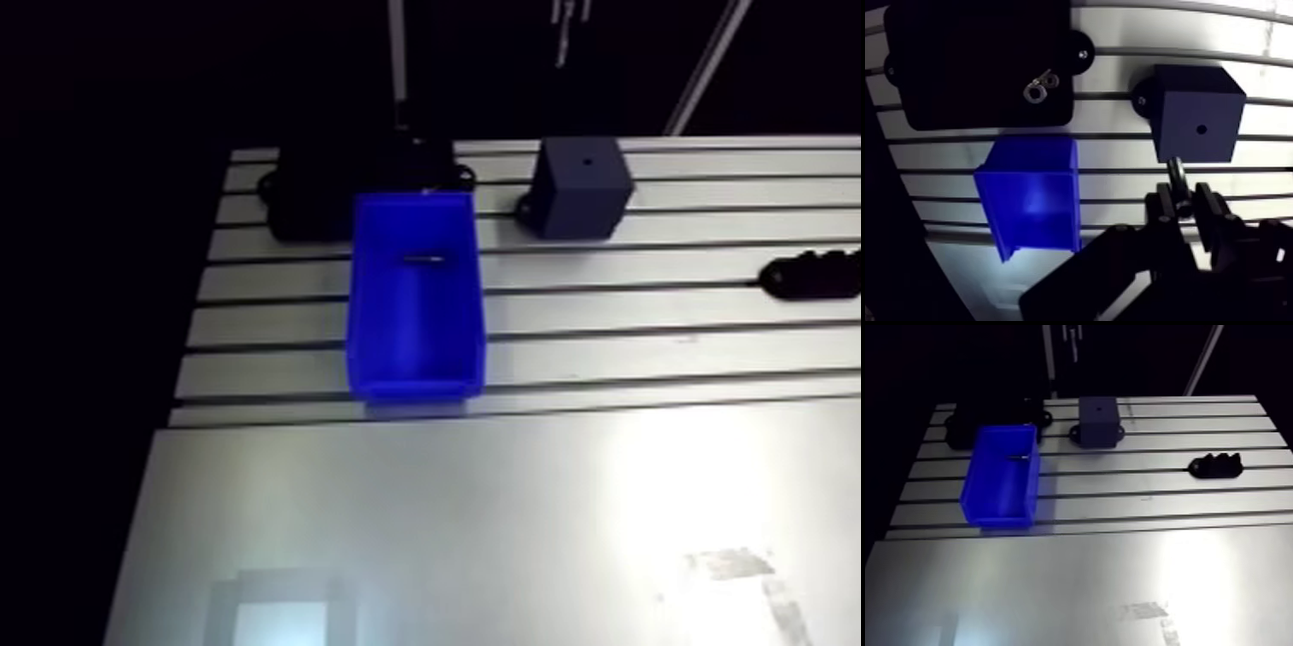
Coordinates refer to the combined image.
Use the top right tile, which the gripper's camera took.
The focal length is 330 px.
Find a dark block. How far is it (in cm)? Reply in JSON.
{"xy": [1199, 111], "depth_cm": 27.9}
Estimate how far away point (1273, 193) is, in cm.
43.9
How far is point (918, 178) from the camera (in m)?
0.392
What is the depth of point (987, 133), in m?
0.360
